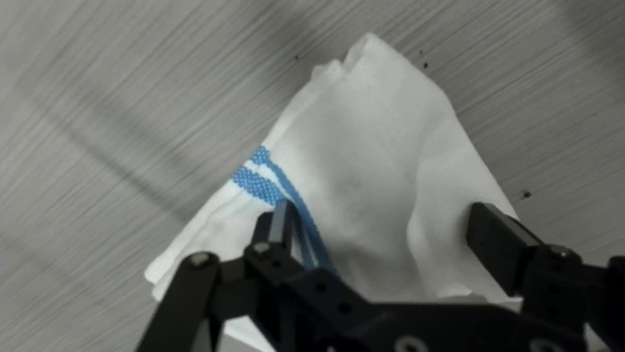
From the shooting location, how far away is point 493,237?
0.146 m

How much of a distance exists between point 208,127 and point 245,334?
0.361 ft

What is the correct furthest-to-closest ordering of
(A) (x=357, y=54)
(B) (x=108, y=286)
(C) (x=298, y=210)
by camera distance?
1. (B) (x=108, y=286)
2. (C) (x=298, y=210)
3. (A) (x=357, y=54)

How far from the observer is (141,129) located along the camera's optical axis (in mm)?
160

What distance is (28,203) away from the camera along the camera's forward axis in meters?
0.182

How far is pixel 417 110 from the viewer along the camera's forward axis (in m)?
0.143

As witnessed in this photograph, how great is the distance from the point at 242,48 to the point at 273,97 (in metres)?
0.023

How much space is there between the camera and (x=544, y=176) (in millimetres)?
174

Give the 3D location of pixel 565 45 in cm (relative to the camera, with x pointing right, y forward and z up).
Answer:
(9.9, 14.1, 5.2)

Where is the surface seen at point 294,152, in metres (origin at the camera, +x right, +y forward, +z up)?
(-0.008, 0.150, 0.010)

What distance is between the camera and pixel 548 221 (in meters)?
0.191

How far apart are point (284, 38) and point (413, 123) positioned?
0.061m

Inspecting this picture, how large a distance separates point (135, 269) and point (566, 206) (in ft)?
0.786

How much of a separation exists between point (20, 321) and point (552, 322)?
29.9 cm

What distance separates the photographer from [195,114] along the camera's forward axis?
157 millimetres

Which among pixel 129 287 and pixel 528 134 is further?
pixel 129 287

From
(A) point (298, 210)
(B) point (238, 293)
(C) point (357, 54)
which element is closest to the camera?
(B) point (238, 293)

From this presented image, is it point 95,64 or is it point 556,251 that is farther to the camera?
point 95,64

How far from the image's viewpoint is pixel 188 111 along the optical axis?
0.156m

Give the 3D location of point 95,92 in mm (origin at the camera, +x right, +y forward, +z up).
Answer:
(-91, 150, 36)

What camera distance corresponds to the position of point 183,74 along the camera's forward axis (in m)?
0.147

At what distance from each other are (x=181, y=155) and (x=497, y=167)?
0.150 meters

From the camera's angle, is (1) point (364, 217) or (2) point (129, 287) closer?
(1) point (364, 217)
